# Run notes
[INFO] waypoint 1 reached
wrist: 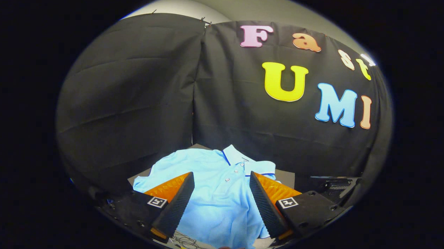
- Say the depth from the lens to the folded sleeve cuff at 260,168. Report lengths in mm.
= 255
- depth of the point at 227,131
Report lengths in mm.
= 831
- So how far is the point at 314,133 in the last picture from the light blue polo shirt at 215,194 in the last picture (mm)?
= 760
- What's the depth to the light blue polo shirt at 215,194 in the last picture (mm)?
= 177
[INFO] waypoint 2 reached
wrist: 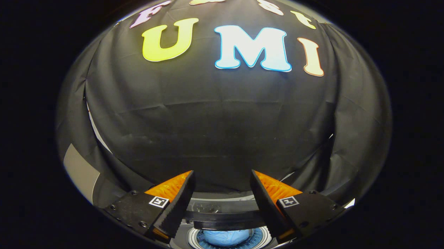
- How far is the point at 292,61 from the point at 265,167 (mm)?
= 787
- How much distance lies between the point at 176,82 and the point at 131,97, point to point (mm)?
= 295
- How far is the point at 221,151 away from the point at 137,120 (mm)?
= 547
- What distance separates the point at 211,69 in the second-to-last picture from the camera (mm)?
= 748
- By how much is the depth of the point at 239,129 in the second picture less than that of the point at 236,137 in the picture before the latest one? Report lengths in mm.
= 251
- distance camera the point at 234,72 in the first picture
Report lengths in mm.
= 715
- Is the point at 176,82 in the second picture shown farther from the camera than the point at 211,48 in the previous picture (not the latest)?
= No
